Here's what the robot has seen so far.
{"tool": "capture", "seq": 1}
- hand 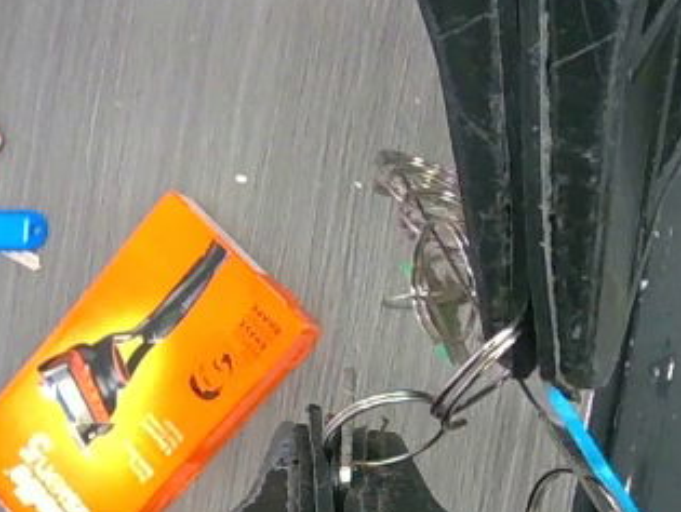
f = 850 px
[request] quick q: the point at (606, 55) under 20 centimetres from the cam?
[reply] yes
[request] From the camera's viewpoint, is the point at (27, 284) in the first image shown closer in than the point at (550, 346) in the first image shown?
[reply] no
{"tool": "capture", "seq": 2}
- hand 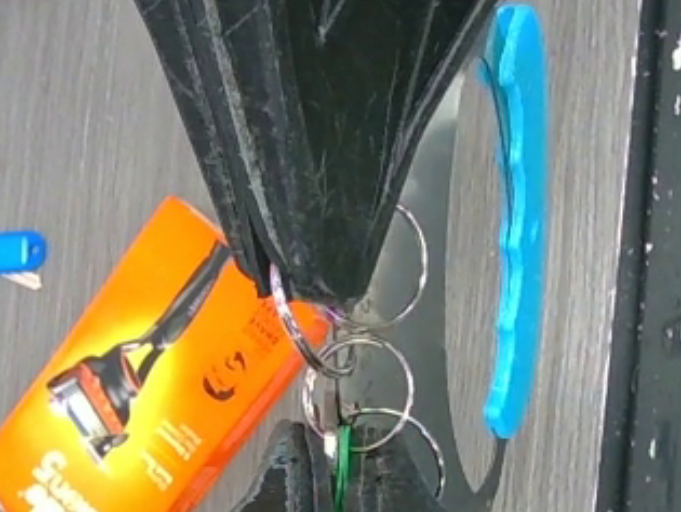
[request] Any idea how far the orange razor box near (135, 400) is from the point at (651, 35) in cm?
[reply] roughly 30.0 centimetres
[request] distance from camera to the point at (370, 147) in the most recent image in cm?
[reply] roughly 12.0 centimetres
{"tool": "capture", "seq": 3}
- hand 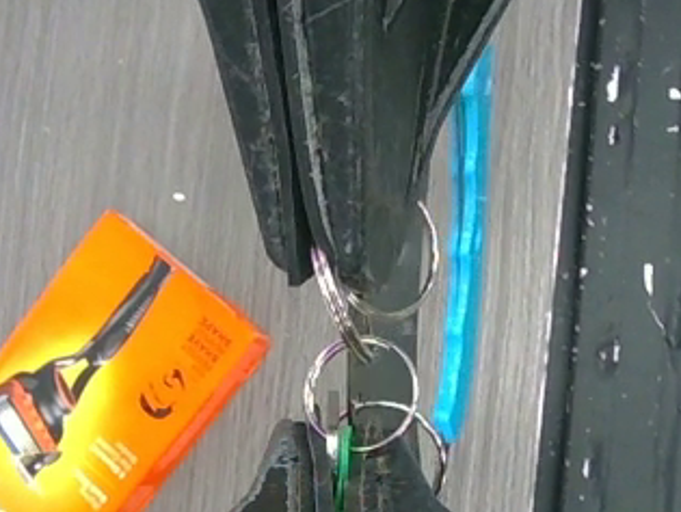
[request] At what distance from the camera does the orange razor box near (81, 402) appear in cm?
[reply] roughly 40.1 centimetres
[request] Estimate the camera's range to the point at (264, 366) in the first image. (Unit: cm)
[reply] roughly 39.6 centimetres
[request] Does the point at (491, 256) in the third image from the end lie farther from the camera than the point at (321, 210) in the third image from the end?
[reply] no
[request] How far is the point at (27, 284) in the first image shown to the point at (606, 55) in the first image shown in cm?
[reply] roughly 42.6 centimetres
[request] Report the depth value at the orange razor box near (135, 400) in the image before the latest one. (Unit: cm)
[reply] roughly 41.1 centimetres
